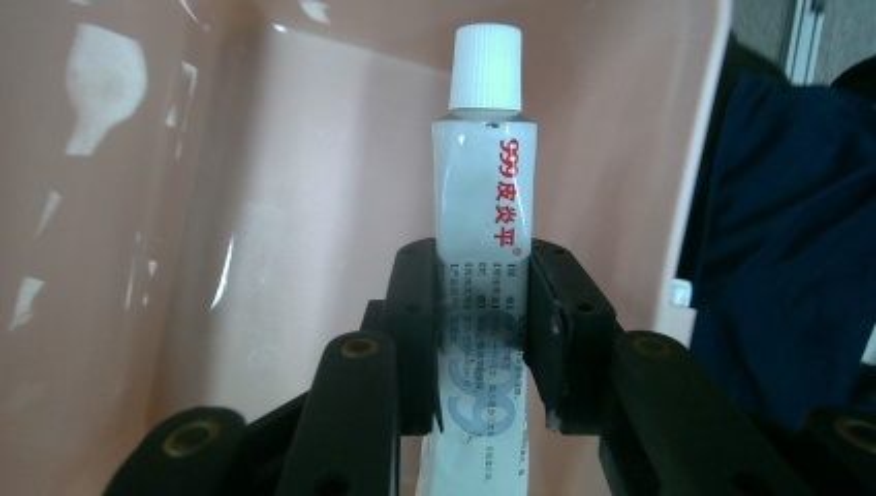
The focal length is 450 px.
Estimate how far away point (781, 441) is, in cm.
6.2
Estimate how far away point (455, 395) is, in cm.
9.9
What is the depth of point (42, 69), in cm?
17.9
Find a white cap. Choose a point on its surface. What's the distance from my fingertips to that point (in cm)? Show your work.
Where the fingertips would meet: at (476, 278), depth ~ 11.4 cm
White cap: at (484, 87), depth ~ 9.4 cm
Ahead = object depth - fingertip depth = 9.4 - 11.4 = -2.0 cm
Right of the fingertips ~ 0.0 cm
Down from the fingertips ~ -4.1 cm
Distance = sqrt(ahead**2 + right**2 + down**2) = sqrt((-2.0)**2 + 0.0**2 + (-4.1)**2) = 4.6 cm
